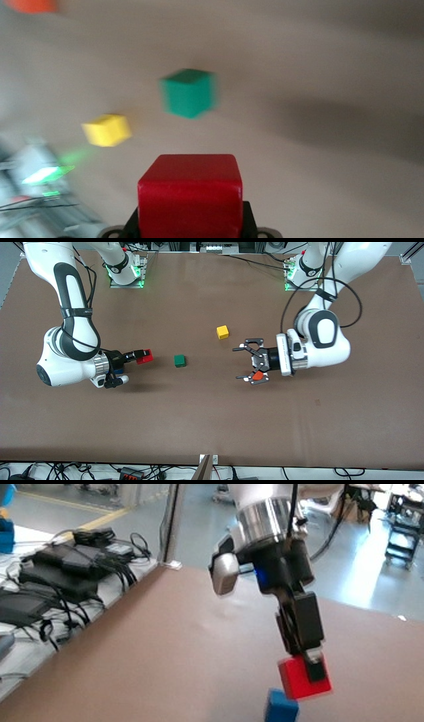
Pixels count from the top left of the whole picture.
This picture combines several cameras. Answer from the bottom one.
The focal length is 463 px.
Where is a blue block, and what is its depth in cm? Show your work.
Location: (280, 711)
Endpoints: (265, 707), (297, 715)
Size in pixels = √((297 - 265)² + (715 - 707)²) = 33 px
True size ≈ 5.4 cm
Distance from the camera = focal length · true size / size in pixels = 463 · 5.4 / 33 = 75.8 cm
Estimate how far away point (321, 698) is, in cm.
91.7
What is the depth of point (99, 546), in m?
1.346
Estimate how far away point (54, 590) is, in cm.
108.4
